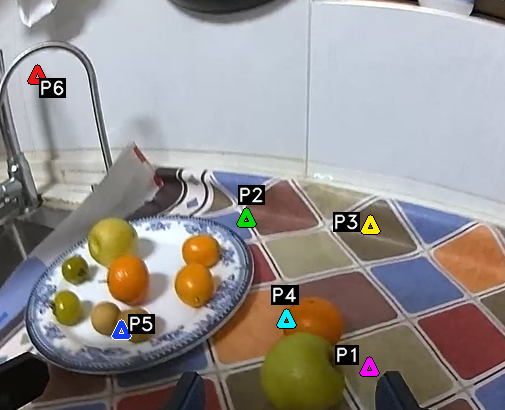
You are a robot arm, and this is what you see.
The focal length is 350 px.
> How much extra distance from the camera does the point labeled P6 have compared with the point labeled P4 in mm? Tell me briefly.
The point labeled P6 sits 318 mm further back.
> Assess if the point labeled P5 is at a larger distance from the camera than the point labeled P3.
no
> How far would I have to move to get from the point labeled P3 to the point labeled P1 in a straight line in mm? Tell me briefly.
approx 171 mm
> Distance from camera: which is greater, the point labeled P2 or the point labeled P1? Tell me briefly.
That's the point labeled P2.
